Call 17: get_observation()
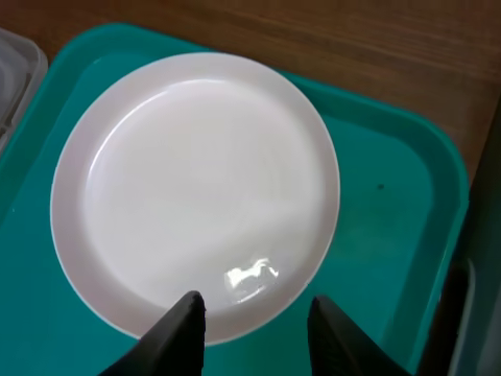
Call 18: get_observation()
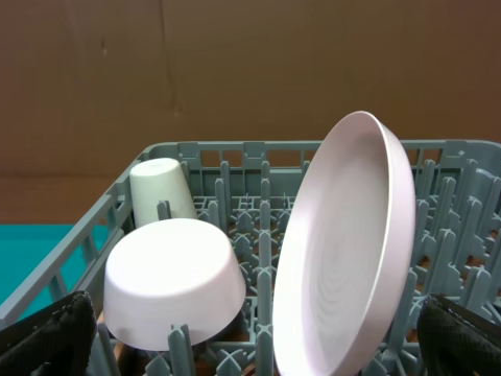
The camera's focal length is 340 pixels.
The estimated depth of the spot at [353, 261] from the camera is 22.8 cm.
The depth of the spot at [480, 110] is 56.3 cm.
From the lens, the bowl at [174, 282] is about 23.7 cm away.
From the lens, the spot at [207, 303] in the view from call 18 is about 24.1 cm away.
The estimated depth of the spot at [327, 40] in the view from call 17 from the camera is 25.0 cm.
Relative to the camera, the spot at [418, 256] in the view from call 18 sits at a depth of 37.5 cm.
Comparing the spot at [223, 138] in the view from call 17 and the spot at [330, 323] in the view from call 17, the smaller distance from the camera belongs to the spot at [330, 323] in the view from call 17.
